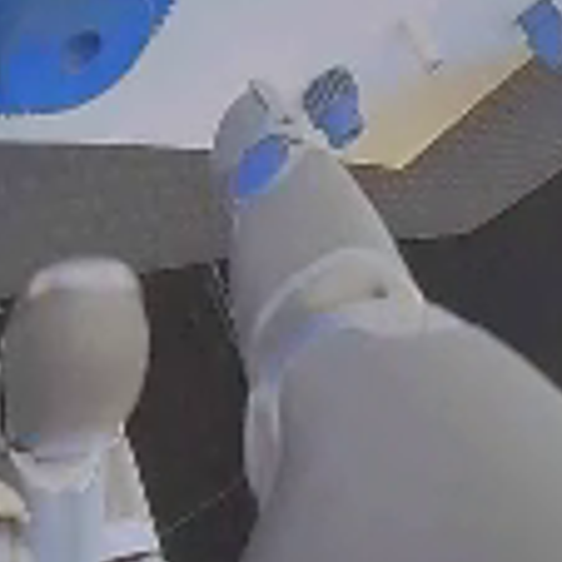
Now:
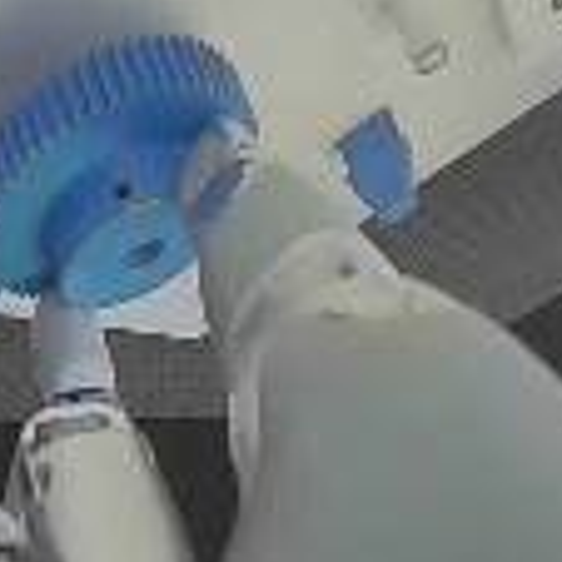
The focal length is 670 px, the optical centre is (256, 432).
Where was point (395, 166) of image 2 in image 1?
[552, 29]
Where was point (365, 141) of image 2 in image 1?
[534, 17]
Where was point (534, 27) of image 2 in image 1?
out of view
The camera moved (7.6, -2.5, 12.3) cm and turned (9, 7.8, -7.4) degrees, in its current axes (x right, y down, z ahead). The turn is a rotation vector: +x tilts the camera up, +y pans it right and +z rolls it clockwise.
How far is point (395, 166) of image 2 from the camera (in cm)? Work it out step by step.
In image 1: (552, 29)
Lens distortion: too large to triangulate
Estimated depth ≈ 19.1 cm
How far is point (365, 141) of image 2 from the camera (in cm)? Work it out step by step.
In image 1: (534, 17)
Lens distortion: too large to triangulate
Estimated depth ≈ 19.2 cm
